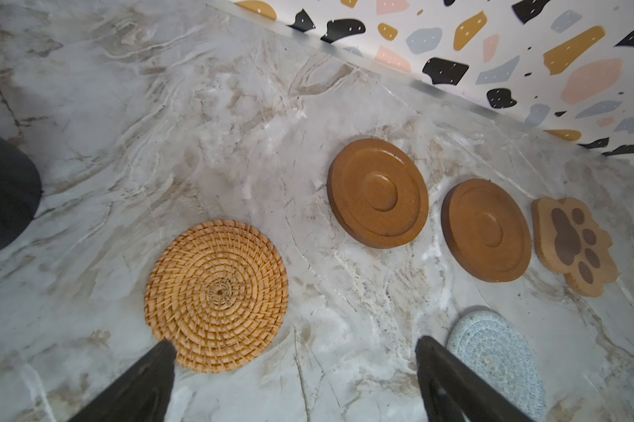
Operator: how far ahead along the gripper direction is the rattan coaster at <216, 295>
Use a full sentence.
Robot: Looking down the gripper's axis, the fingertips are behind the rattan coaster at <216, 295> by 8.6 centimeters.
Operator: Can you tell which is nearer the fingertips, the pale blue coaster at <486, 342> or the paw coaster at <571, 241>? Use a full sentence.
Robot: Between the paw coaster at <571, 241> and the pale blue coaster at <486, 342>, the end-of-arm tool is nearest to the pale blue coaster.
Operator: L/R offset to the rattan coaster at <216, 295> from the tips? Use a full sentence.
Robot: The lateral offset of the rattan coaster at <216, 295> from the gripper fingertips is 5.9 centimeters left.
